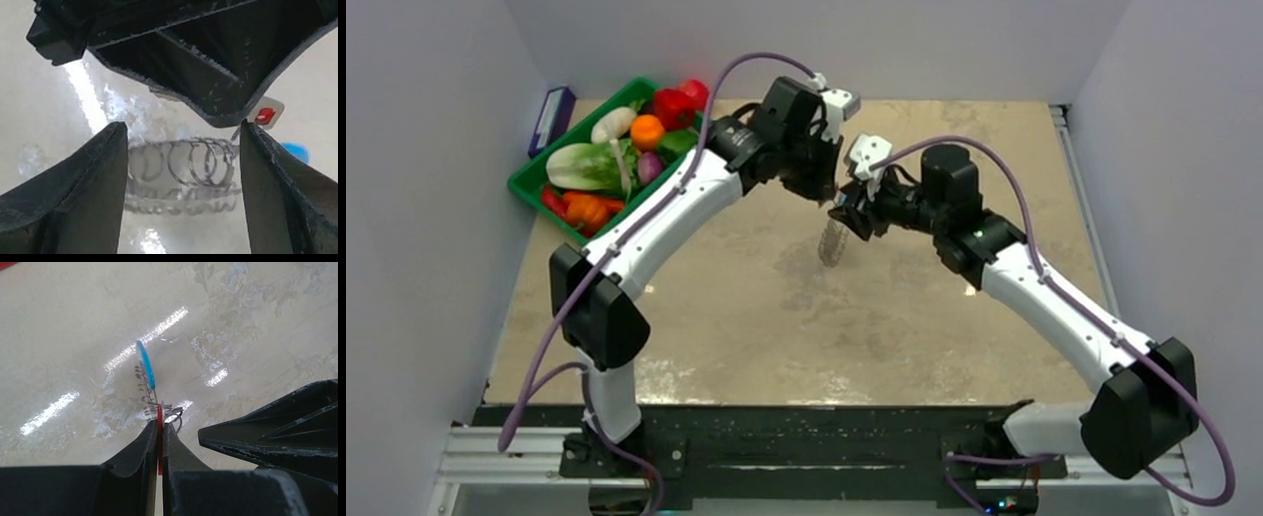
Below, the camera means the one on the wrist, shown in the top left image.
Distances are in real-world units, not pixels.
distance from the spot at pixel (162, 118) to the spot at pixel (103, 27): 30 cm
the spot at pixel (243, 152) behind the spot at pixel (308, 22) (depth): 3 cm
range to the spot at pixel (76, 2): 9 cm
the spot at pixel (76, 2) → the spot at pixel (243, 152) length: 7 cm
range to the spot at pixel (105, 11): 9 cm
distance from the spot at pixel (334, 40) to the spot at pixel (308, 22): 38 cm
